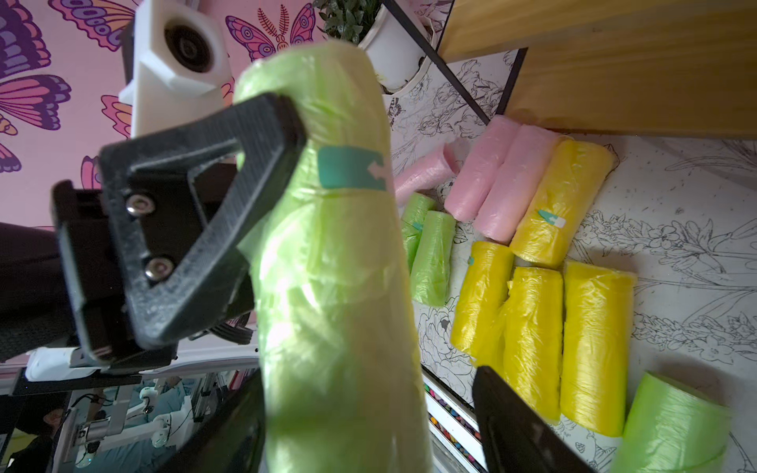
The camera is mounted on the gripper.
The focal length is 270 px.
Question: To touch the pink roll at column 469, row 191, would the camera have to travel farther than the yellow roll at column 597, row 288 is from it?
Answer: yes

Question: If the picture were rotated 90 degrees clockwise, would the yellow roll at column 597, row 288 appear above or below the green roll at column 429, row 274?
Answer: below

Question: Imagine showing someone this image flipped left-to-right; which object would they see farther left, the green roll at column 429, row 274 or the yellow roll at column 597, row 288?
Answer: the yellow roll

